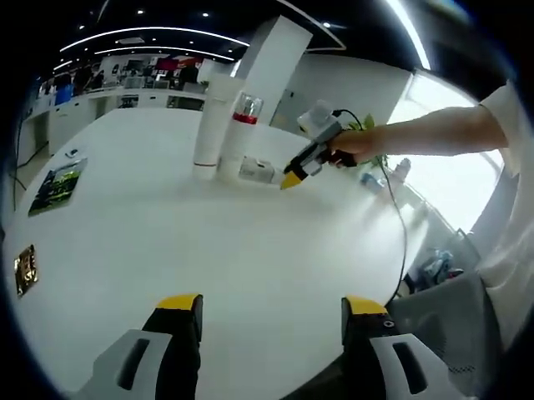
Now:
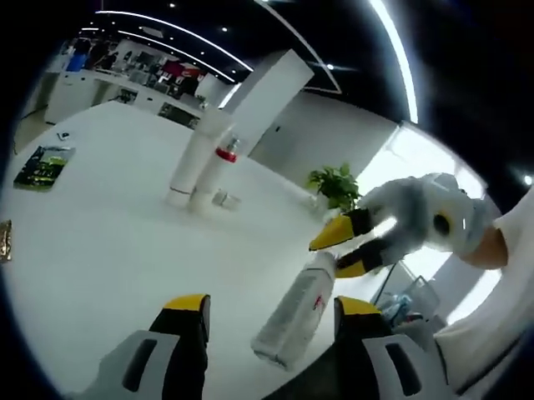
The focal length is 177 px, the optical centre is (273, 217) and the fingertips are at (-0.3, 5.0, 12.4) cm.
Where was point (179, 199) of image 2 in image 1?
[206, 173]
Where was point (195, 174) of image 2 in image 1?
[217, 144]
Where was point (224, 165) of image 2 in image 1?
[245, 129]
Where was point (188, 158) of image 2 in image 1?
[205, 130]
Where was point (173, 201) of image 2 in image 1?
[200, 176]
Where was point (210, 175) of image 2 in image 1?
[233, 141]
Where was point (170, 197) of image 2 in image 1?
[196, 173]
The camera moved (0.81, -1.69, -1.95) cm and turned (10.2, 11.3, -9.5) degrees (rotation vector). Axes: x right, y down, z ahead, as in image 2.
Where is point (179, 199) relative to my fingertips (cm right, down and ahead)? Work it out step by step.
In image 1: (206, 173)
Lens distortion: too large to triangulate
Depth by eye ≈ 28.5 cm
Right of the camera ≈ -16.9 cm
Down from the camera ≈ -3.2 cm
From the fingertips = (right, down, depth) − fingertips = (-16.9, -3.2, 28.5) − (-0.3, 5.0, 12.4) = (-16.6, -8.2, 16.1) cm
Is that point where the fingertips would close? no
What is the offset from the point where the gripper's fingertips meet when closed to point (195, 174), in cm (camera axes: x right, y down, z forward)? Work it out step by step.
In image 1: (217, 144)
Lens distortion: too large to triangulate
Depth by eye ≈ 27.3 cm
Right of the camera ≈ -13.2 cm
Down from the camera ≈ -7.2 cm
From the fingertips = (right, down, depth) − fingertips = (-13.2, -7.2, 27.3) − (-0.3, 5.0, 12.4) = (-12.9, -12.2, 14.9) cm
Is that point where the fingertips would close? no
